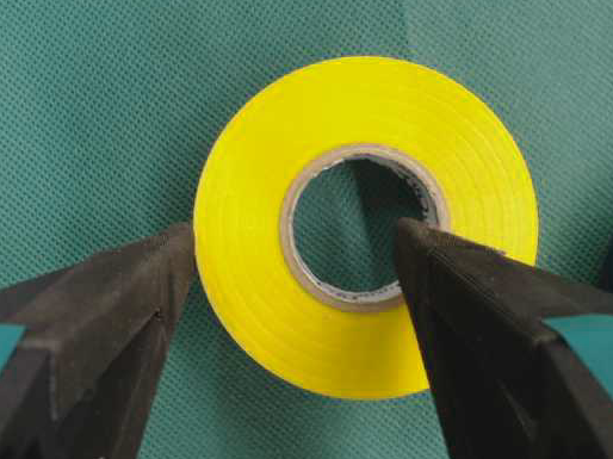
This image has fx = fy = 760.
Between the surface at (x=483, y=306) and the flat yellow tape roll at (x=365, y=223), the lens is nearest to the surface at (x=483, y=306).
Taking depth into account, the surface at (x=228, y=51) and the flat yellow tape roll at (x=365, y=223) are 53 mm apart.
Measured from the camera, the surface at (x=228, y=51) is 181 mm away.
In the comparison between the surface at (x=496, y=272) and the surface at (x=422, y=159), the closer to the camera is the surface at (x=496, y=272).
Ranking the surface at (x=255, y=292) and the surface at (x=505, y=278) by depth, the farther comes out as the surface at (x=255, y=292).
